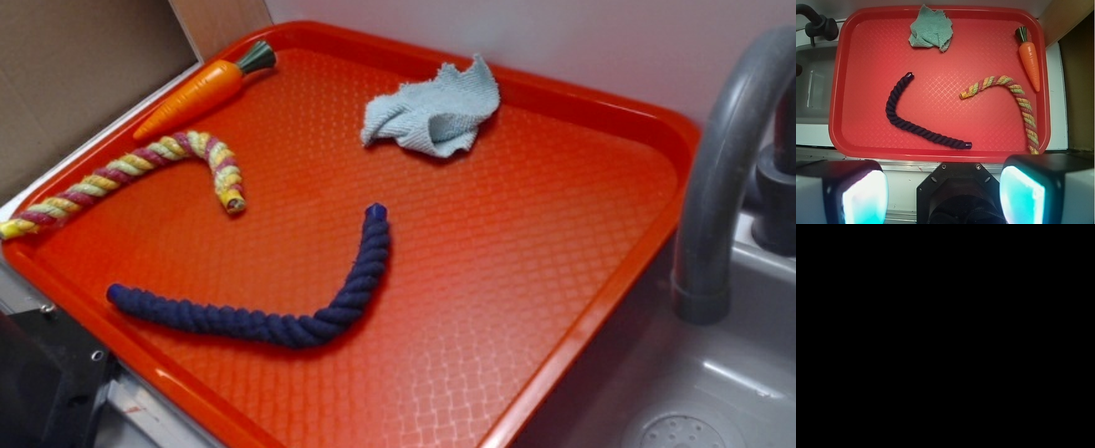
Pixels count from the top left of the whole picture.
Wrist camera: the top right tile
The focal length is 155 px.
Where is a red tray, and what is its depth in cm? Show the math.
Position in the image: (847, 70)
Edge pixels: (833, 82), (1047, 85)
Span in pixels = sqrt((1047 - 833)^2 + (85 - 82)^2) = 214 px
Real span ≈ 41.4 cm
Distance from the camera = focal length * real span / span in pixels = 155 * 41.4 / 214 = 30.0 cm
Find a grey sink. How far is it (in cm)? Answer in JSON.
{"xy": [812, 93], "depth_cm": 31.9}
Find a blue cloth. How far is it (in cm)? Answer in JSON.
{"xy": [931, 32], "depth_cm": 30.1}
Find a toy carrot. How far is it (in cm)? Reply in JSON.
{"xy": [1028, 56], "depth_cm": 27.8}
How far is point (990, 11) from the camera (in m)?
0.297
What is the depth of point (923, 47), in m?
0.311
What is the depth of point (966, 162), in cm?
26.9
